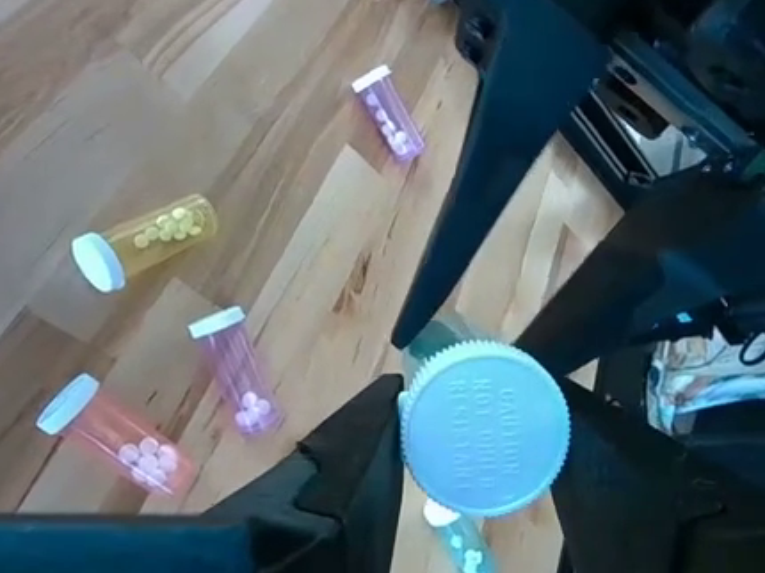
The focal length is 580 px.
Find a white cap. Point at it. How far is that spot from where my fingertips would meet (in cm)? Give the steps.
Where the fingertips would meet: at (484, 404), depth ≈ 11.0 cm
White cap: at (96, 260), depth ≈ 25.2 cm
Ahead = object depth − fingertip depth = 25.2 − 11.0 = 14.2 cm
Right of the fingertips ≈ -15.7 cm
Down from the fingertips ≈ -3.8 cm
Total distance = √(ahead² + right² + down²) = √(14.2² + (-15.7)² + (-3.8)²) = 21.5 cm
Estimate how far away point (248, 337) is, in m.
0.309
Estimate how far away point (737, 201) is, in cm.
12.9
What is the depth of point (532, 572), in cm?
43.1
